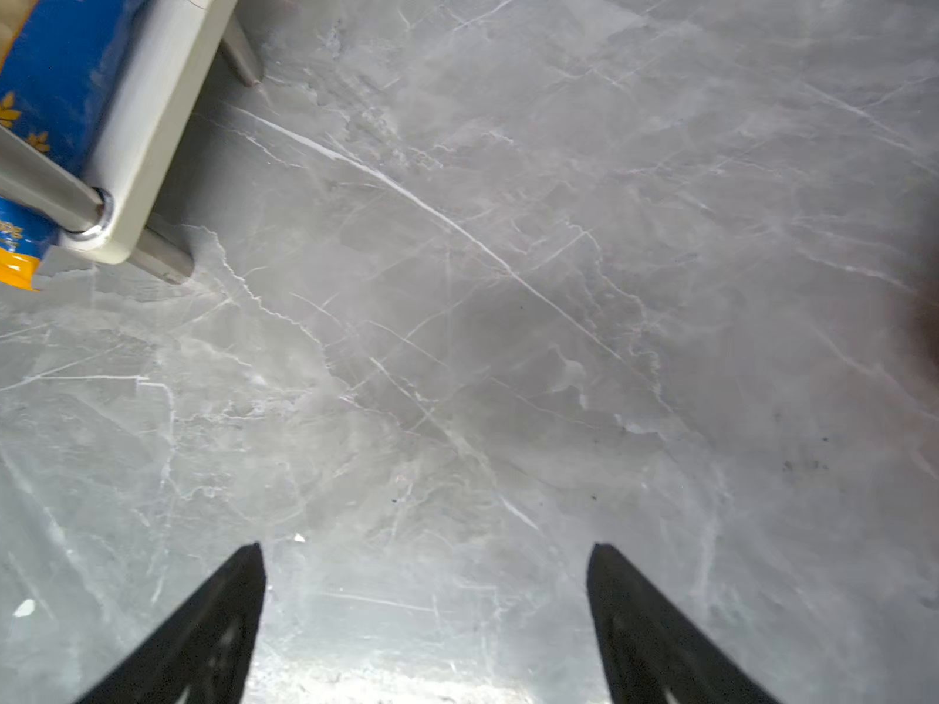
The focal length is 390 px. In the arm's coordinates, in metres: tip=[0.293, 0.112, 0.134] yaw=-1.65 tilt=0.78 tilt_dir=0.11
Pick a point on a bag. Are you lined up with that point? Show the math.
Bag: at (27, 57)
Going straight down, the gripper lands at: (462, 512)
Gap right in the picture: about -0.200 m
Gap up in the picture: about 0.207 m
Picture right, in the arm's axes = (cos(yaw), sin(yaw)) = (cos(-1.65), sin(-1.65)) = (-0.079, -0.997)
Picture up, in the arm's axes = (-sin(yaw), cos(yaw)) = (0.997, -0.079)
Move = gap right * picture right + gap up * picture up = -0.200 * (-0.079, -0.997) + 0.207 * (0.997, -0.079) = (0.222, 0.183) m
Goal = tip + move = (0.293, 0.112) + (0.222, 0.183) = (0.515, 0.295) m
Distance to move = sqrt(0.222^2 + 0.183^2) = 0.288 m
Lined up (within 0.02 m)? 0.288 >= 0.02, so no
